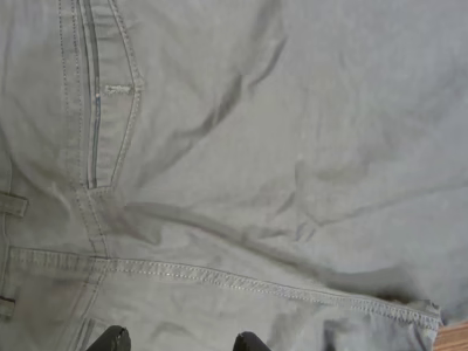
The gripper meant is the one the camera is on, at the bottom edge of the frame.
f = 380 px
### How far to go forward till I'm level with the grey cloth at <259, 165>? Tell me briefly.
Something like 20.8 cm.

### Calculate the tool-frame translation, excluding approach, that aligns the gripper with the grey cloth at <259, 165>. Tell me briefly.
Shift 5.8 cm to the right and 2.5 cm down.

